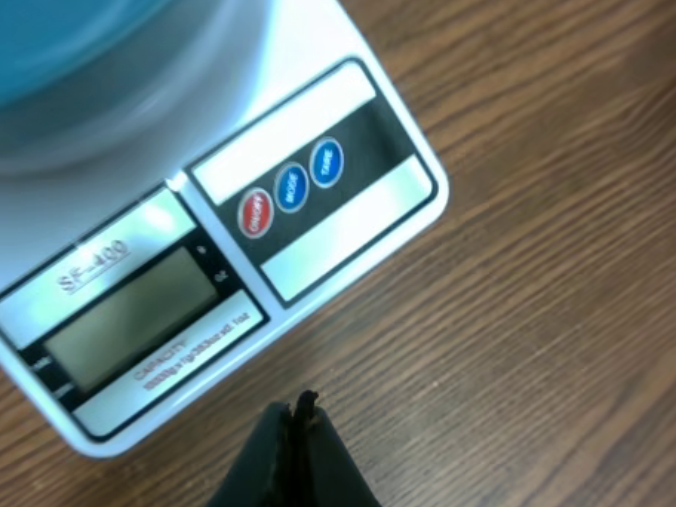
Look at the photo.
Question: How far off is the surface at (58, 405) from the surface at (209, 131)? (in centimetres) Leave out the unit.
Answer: 9.6

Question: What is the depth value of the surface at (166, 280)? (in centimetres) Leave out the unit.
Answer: 14.6

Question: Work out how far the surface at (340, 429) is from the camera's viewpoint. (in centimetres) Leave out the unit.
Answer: 17.5

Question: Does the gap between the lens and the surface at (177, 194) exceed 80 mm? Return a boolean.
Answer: true

